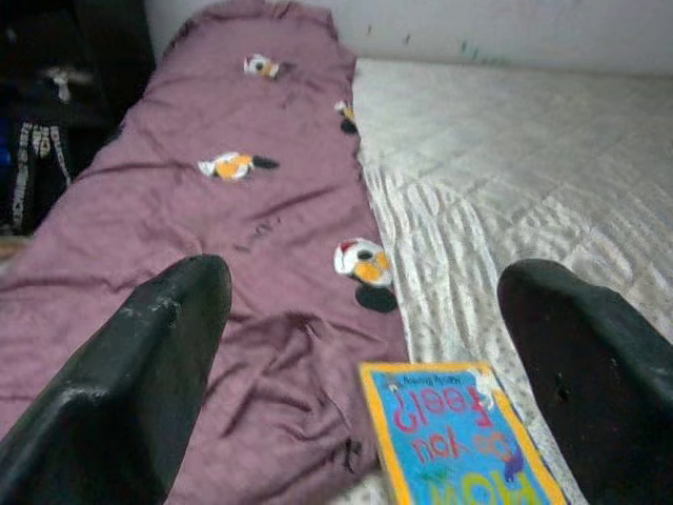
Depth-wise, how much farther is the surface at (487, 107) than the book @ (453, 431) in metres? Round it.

0.69

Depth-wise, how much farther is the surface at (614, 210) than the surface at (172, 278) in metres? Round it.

0.67

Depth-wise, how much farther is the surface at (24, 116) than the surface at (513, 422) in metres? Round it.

0.60

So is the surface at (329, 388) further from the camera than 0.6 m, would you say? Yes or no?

no

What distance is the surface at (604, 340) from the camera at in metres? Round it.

0.06

